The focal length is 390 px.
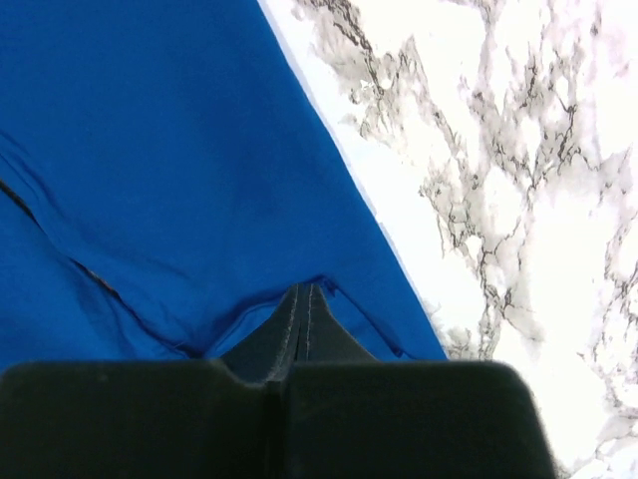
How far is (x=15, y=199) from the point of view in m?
0.16

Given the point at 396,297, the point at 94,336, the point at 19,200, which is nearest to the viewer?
the point at 19,200

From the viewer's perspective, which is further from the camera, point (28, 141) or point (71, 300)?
point (71, 300)

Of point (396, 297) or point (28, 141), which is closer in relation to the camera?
point (28, 141)

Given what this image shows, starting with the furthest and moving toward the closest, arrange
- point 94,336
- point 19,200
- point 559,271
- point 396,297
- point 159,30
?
point 559,271, point 396,297, point 94,336, point 19,200, point 159,30

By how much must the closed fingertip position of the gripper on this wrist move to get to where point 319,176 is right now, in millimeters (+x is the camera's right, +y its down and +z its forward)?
(5, -50, 33)

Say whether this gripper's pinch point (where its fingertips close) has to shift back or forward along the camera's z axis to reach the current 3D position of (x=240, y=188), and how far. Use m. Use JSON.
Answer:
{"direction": "forward", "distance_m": 0.028}

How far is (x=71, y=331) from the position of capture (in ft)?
0.63

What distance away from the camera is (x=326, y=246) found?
200 millimetres

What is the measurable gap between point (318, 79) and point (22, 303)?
170 mm

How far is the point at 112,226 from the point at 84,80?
0.06 meters

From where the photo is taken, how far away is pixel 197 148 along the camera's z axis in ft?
0.54

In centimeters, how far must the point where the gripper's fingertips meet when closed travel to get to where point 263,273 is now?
5.7

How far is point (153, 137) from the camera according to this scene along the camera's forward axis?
158 mm

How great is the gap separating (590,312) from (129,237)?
298 millimetres

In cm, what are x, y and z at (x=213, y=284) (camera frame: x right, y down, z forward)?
(-5.4, 2.2, 19.7)

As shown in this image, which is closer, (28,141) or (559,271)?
(28,141)

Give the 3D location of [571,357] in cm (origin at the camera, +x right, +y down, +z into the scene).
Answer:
(18.8, 8.7, 29.1)

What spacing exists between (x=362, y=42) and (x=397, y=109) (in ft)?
0.11

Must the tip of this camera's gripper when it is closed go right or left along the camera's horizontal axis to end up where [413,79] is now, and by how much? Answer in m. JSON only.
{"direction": "right", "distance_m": 0.048}

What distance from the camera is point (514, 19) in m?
0.17

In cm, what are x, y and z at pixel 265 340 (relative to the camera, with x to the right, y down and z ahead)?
(-1.3, 2.3, 9.2)

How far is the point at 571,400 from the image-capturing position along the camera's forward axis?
1.040ft

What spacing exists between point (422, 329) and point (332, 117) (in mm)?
140

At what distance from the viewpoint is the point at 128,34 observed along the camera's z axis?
0.458ft

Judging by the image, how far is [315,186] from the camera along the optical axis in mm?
184

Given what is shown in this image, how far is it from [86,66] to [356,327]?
0.18 meters
